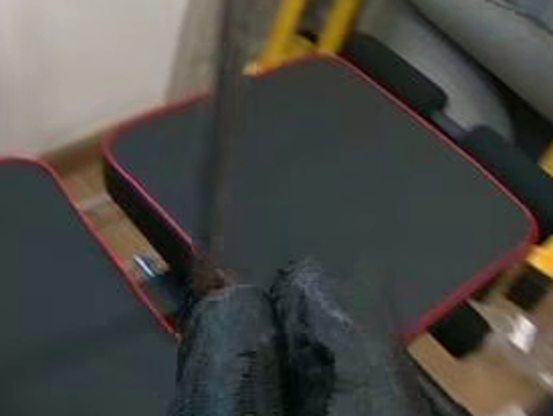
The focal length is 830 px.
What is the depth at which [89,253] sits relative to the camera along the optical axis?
588mm

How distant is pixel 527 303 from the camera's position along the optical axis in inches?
51.84

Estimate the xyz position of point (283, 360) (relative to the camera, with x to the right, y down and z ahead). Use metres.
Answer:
(0.001, 0.015, 0.081)

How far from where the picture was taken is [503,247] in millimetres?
674

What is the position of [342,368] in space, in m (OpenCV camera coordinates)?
(0.006, 0.014, 0.075)

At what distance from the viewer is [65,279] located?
1.861ft

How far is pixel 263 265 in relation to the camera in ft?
1.940

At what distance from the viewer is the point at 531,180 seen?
74.2 cm

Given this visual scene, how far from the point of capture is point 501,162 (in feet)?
2.472

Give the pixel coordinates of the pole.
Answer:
[227,89]

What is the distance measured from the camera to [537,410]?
1188mm
